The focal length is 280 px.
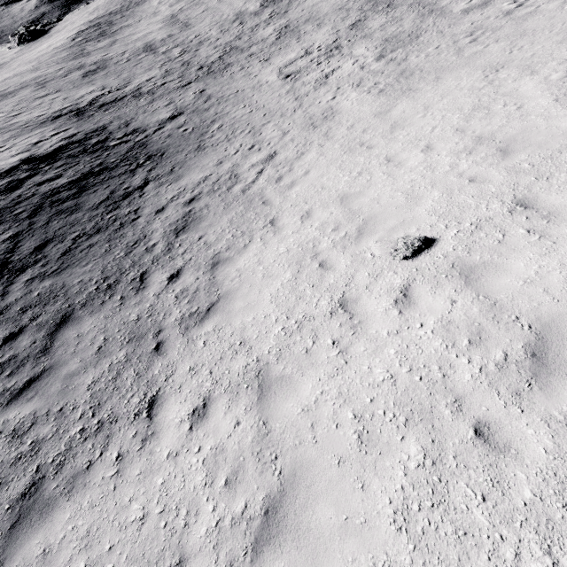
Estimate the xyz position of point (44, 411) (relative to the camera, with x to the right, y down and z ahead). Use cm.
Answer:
(-469, 251, 557)

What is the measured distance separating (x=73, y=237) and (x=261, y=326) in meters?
8.55

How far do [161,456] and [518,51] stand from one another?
55.2 ft

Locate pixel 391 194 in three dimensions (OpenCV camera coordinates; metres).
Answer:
(2.89, -2.39, 7.61)

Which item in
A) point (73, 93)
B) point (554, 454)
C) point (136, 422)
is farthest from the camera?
point (73, 93)

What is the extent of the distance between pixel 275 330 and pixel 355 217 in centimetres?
383

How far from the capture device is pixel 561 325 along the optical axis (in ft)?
13.1

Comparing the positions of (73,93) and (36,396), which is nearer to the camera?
(36,396)

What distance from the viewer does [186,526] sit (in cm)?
383

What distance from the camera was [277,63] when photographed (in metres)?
21.8

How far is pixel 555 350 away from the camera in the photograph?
12.6 ft

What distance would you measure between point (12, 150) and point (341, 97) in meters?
19.5

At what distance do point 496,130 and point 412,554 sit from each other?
969 cm

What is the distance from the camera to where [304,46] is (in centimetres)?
2338

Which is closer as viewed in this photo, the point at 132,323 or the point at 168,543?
the point at 168,543

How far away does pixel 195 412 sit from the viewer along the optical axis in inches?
195

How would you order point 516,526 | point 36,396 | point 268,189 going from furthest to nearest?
1. point 268,189
2. point 36,396
3. point 516,526

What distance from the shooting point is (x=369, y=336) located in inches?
195

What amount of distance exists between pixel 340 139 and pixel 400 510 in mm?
11483

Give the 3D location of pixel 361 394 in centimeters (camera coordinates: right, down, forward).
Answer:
(119, 169, 432)

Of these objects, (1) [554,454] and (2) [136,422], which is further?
(2) [136,422]

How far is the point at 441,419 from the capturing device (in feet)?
12.3

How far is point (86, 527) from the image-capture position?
4105 mm
